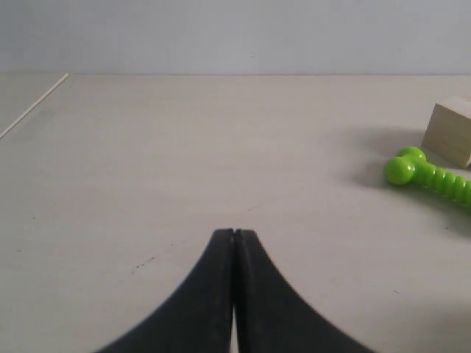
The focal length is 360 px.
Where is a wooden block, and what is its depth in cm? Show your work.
Location: (450, 132)
Endpoints: (446, 99), (446, 159)
Apparent size = 159 - 99 = 60 px
Physical size ≈ 7.1 cm
Distance from the camera = focal length × physical size / apparent size = 360 × 7.1 / 60 = 42.6 cm
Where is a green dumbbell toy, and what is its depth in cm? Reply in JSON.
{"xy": [430, 176], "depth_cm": 38.4}
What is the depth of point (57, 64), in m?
0.683
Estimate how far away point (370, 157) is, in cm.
44.7
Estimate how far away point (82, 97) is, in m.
0.612
